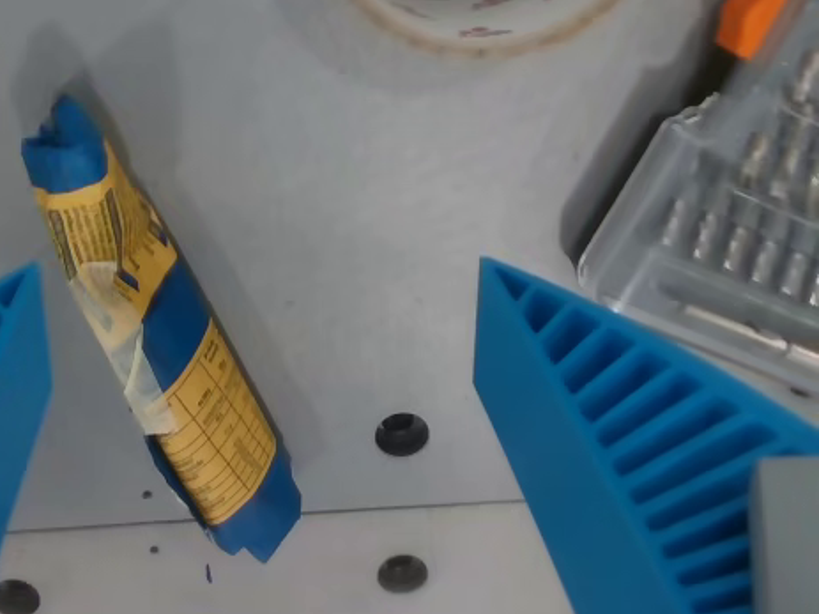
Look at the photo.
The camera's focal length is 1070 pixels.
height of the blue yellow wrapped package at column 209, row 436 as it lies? about 3.9 cm
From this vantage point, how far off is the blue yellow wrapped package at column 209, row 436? about 31.8 cm
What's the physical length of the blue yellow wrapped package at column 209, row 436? about 14.9 cm
